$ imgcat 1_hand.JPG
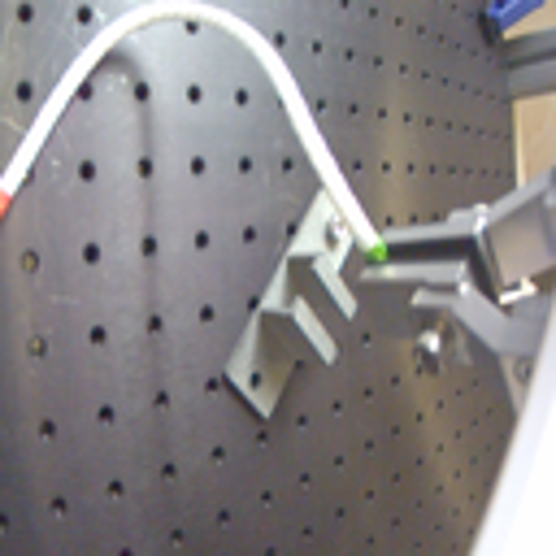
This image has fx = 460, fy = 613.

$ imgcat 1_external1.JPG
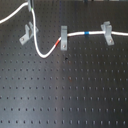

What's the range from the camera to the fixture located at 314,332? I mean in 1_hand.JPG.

20 cm

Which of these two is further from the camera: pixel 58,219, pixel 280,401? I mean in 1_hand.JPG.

pixel 280,401

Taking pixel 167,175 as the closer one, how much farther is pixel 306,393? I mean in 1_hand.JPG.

5 cm

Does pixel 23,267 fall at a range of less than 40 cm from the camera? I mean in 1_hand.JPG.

yes

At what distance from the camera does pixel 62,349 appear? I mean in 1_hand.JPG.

16 cm

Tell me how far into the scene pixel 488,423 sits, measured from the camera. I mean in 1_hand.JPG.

36 cm

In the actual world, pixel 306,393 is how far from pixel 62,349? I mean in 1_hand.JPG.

12 cm

